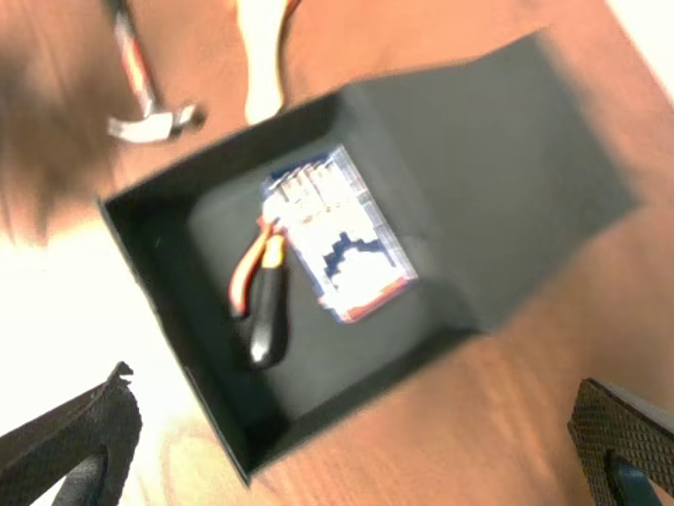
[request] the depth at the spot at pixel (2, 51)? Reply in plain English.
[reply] Looks like 36.4cm.
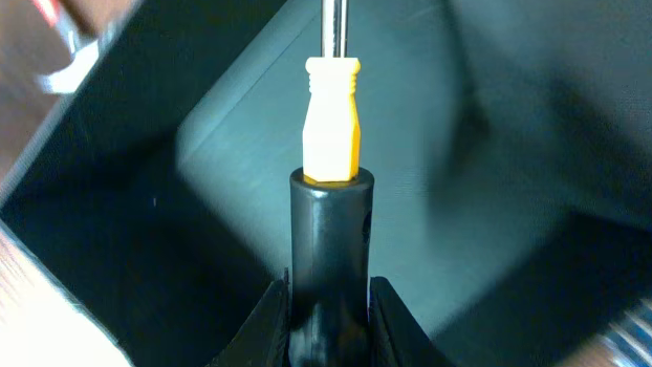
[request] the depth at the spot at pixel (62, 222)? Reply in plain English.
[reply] Looks like 16.3cm.
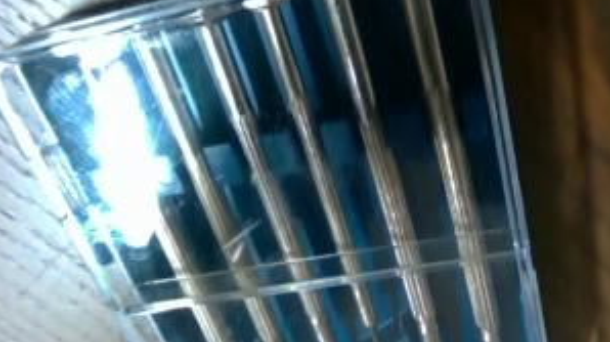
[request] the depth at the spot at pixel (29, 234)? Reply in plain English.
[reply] Looks like 13.1cm.
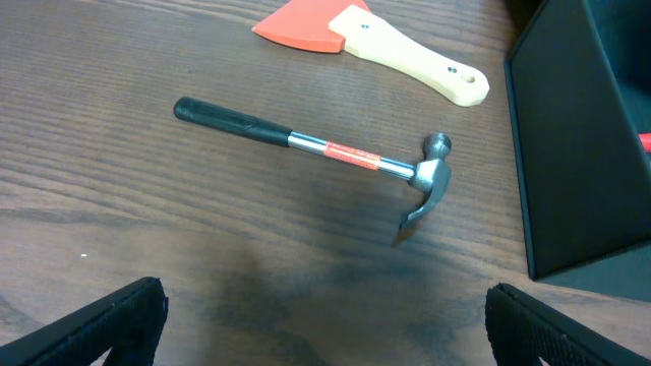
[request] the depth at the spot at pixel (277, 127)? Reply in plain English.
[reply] Looks like 21.1cm.
